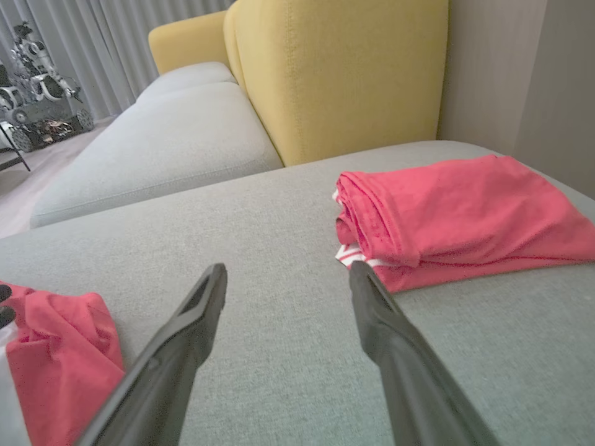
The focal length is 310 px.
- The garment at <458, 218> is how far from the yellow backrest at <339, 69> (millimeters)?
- About 383 mm.
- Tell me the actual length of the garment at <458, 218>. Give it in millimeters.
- About 198 mm.
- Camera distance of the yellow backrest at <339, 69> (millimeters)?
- About 505 mm.
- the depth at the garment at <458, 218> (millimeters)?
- About 242 mm.
